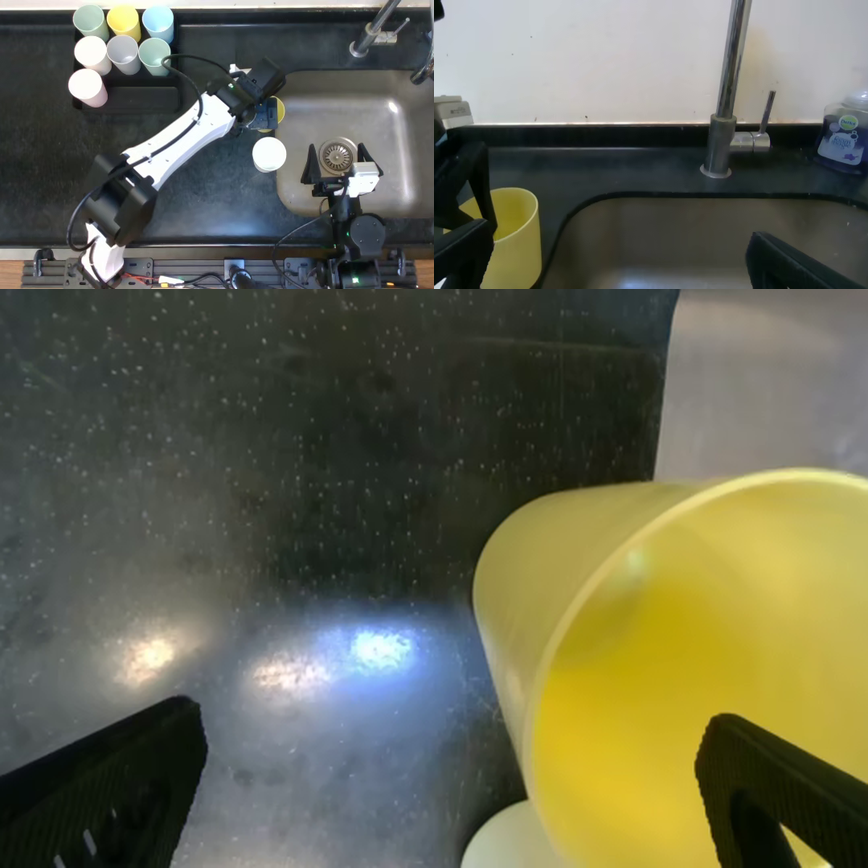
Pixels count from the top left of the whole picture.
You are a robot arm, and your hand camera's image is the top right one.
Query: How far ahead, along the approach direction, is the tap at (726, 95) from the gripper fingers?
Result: Approximately 30.9 centimeters
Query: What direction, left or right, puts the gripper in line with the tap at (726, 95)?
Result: Right
